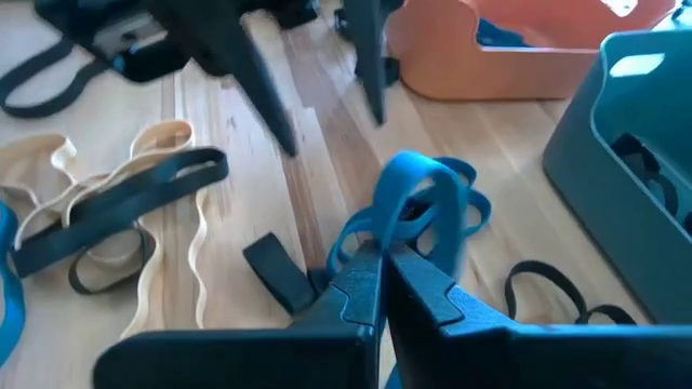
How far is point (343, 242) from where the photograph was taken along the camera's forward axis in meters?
0.273

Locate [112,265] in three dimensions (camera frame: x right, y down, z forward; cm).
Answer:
(-16.1, 4.7, 23.4)

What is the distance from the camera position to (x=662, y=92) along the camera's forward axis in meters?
0.346

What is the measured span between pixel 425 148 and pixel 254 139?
0.538 ft

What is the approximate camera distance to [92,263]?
0.232m

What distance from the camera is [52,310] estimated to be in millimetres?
219

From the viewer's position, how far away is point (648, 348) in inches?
1.35

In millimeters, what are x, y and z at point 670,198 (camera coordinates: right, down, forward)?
(285, 3, 311)

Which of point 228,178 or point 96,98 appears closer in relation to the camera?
point 228,178

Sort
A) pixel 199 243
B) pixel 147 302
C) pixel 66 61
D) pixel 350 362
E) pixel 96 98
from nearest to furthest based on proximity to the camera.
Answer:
1. pixel 350 362
2. pixel 147 302
3. pixel 199 243
4. pixel 96 98
5. pixel 66 61

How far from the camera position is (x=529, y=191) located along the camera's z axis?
1.093ft

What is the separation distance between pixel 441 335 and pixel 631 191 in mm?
277

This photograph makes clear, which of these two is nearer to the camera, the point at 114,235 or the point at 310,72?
the point at 114,235

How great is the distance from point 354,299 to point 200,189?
234 millimetres

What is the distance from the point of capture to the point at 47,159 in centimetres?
27.9

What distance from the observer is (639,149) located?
354 mm

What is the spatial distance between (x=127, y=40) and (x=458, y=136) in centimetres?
29.7

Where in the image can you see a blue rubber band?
[416, 205]
